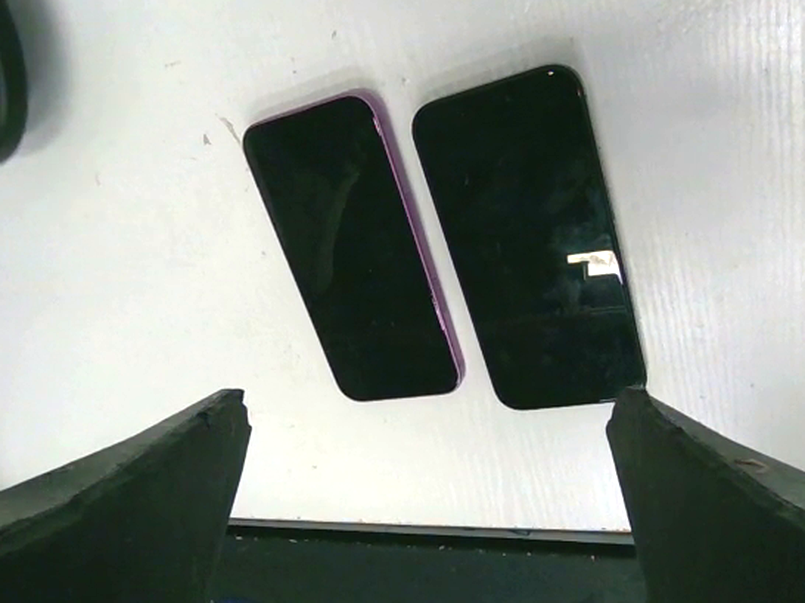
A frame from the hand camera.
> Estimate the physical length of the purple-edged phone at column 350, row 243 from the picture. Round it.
6 inches
